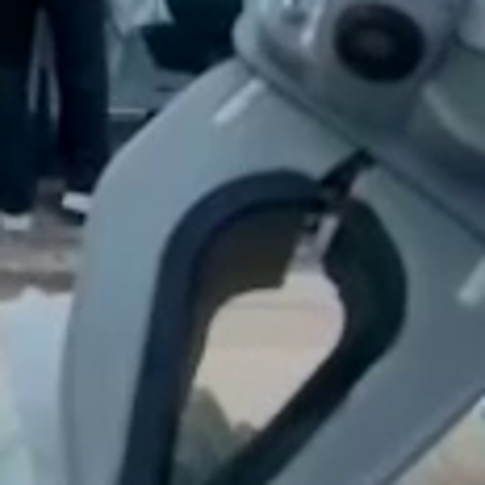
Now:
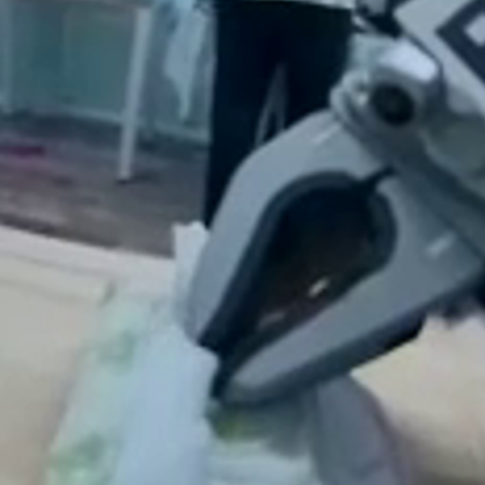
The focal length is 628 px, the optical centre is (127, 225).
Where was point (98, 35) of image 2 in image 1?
out of view
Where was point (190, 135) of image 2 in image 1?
out of view
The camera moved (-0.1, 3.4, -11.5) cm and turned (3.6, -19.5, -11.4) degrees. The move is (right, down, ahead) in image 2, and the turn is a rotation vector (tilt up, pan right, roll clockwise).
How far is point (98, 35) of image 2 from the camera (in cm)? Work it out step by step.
In image 1: out of view, so can't triangulate
Depth ≈ 302.9 cm
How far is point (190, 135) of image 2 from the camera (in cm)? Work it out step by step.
In image 1: out of view, so can't triangulate
Depth ≈ 293.3 cm
